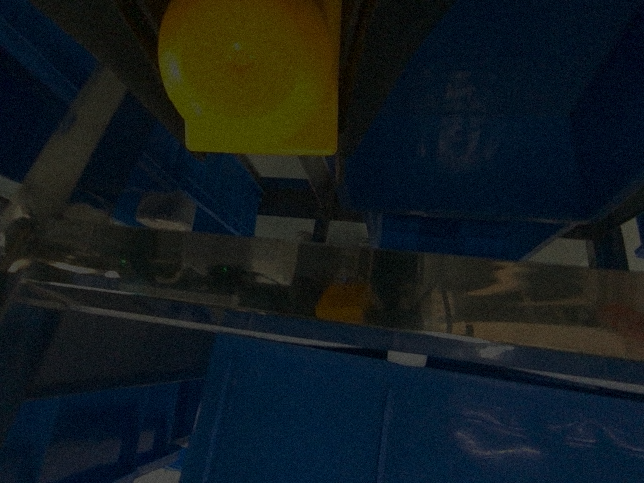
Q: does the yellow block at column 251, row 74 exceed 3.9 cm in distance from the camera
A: Yes
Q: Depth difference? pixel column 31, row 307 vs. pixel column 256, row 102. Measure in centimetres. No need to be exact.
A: Around 17 cm, I think.
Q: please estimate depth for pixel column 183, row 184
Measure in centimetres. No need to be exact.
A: Roughly 72 cm.
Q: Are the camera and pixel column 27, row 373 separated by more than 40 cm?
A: No
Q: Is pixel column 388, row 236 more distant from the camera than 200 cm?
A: No
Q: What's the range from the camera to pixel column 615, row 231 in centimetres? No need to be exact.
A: The depth is 93 cm.
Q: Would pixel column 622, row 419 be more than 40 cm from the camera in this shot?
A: No
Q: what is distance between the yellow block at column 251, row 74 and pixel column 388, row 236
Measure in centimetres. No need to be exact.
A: Approximately 98 cm.
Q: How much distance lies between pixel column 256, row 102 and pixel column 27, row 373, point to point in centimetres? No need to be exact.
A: 25 cm
